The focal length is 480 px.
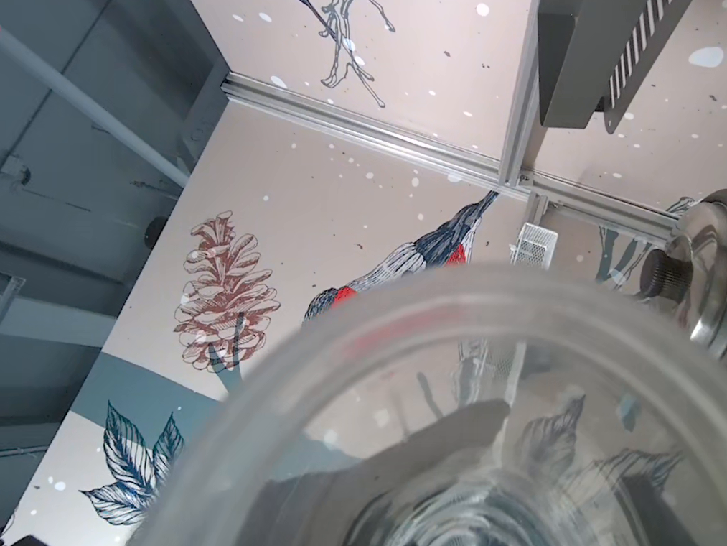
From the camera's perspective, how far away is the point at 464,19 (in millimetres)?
544

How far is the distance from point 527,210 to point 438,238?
0.16 meters

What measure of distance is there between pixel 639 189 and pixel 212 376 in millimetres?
727

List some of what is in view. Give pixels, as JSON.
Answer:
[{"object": "jar", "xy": [462, 468]}]

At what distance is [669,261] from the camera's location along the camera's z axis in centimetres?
45.6

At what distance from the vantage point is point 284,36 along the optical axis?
2.459 feet

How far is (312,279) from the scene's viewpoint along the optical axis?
851 millimetres

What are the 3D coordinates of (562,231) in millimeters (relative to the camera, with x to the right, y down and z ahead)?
(344, -66, 780)

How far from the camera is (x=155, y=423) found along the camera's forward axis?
2.785ft

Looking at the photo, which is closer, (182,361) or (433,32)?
(433,32)

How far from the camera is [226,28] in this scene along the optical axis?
801 mm

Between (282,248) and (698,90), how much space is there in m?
0.67

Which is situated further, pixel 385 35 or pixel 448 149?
pixel 448 149

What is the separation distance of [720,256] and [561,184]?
39.4cm

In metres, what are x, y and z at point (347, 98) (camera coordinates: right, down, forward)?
(-0.021, -0.281, 0.835)

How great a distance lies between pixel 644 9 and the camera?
0.25 m

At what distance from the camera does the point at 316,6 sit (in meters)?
0.65

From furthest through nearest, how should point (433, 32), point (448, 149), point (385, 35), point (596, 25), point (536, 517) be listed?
point (448, 149) → point (385, 35) → point (433, 32) → point (596, 25) → point (536, 517)
